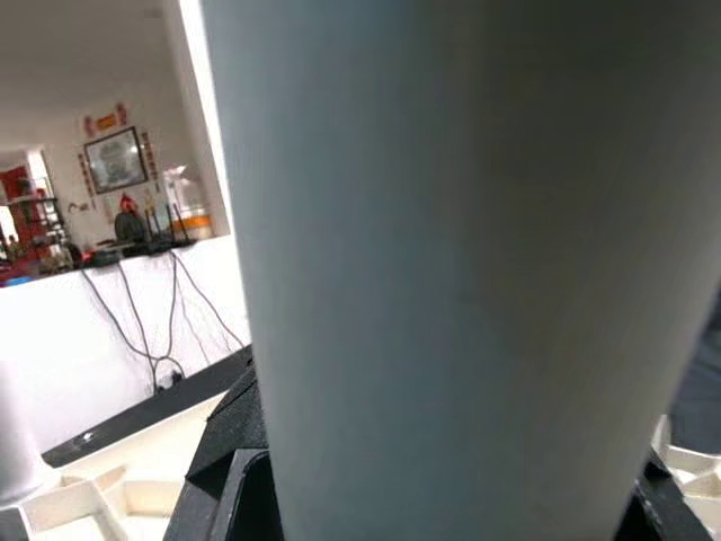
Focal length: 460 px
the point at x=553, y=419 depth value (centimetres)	4.9
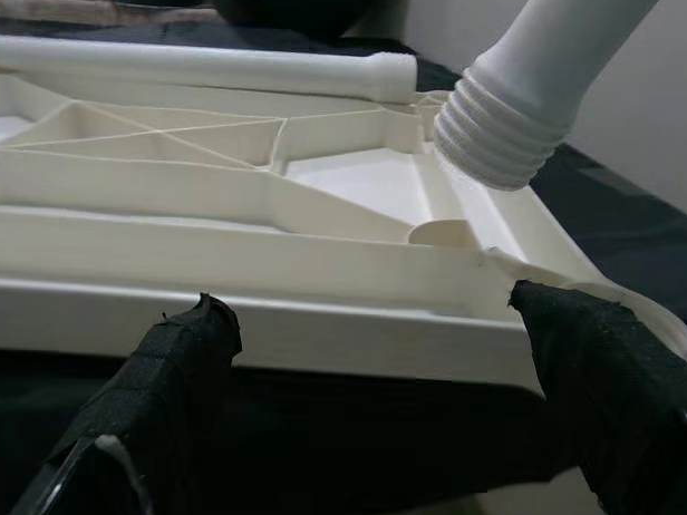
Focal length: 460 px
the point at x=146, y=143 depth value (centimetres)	24.5
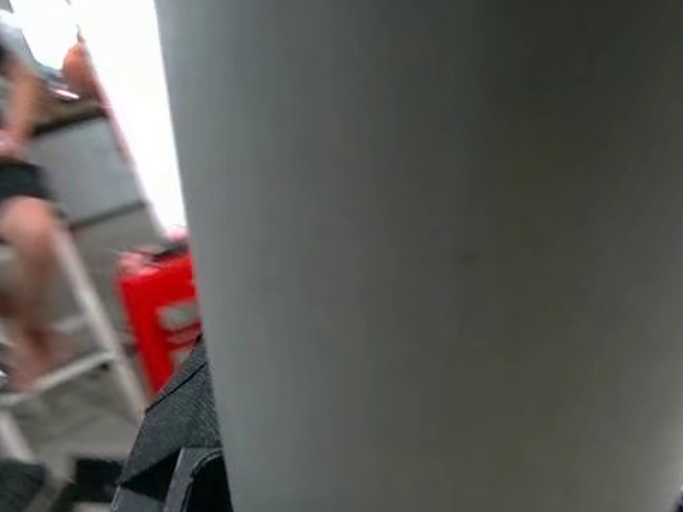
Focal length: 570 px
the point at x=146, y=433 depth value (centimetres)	7.2
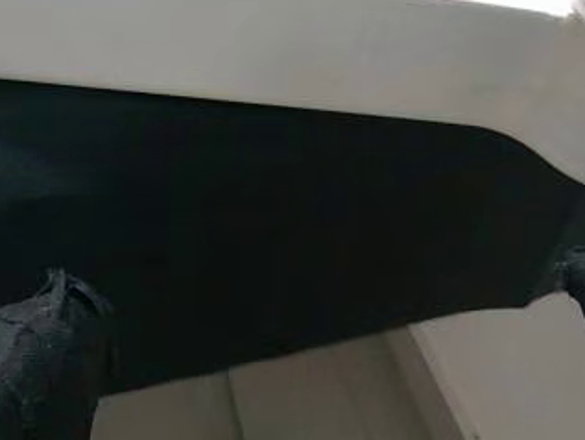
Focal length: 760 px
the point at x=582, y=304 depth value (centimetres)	10.1
